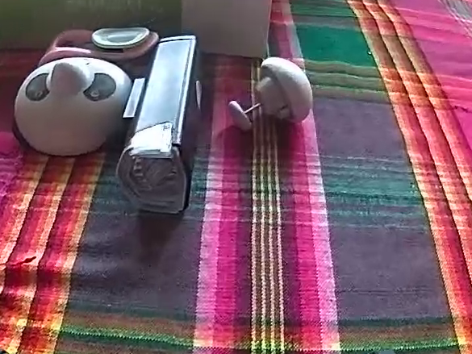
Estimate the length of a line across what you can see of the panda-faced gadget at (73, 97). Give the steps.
Physical size ≈ 3.6 cm
Edges: (73, 56), (73, 156)
Apparent size = 156 - 56 = 100 px
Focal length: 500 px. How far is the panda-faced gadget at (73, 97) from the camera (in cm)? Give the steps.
Distance = focal length * physical size / apparent size = 500 * 3.6 / 100 = 18.0 cm
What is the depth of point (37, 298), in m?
0.135
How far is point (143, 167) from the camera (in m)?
0.141
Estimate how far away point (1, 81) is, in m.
0.205
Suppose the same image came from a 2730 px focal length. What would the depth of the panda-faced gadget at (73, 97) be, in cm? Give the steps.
Distance = focal length * physical size / apparent size = 2730 * 3.6 / 100 = 98.3 cm
